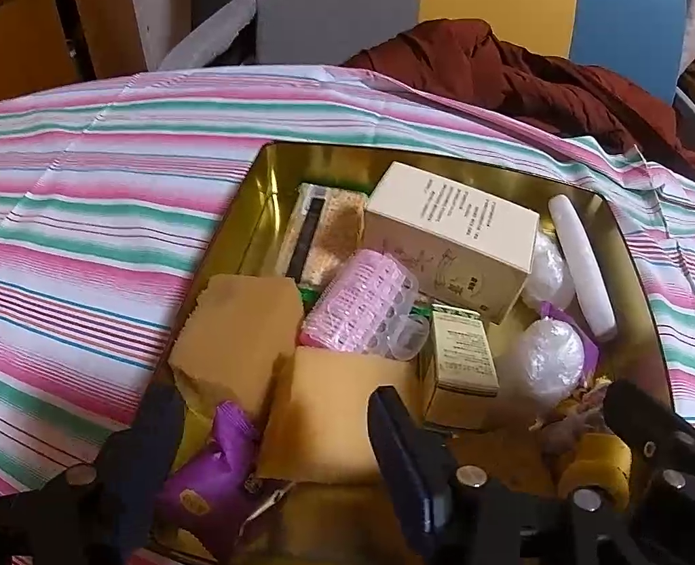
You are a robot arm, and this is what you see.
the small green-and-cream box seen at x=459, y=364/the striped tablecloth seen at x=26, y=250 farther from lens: striped tablecloth
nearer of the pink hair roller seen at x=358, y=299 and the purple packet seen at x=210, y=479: purple packet
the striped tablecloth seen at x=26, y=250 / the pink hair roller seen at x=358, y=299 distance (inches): 11.3
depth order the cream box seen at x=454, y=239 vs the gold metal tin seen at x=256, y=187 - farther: gold metal tin
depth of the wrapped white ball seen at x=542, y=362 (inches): 7.4
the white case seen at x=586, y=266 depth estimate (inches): 9.6
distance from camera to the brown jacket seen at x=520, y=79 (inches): 19.8
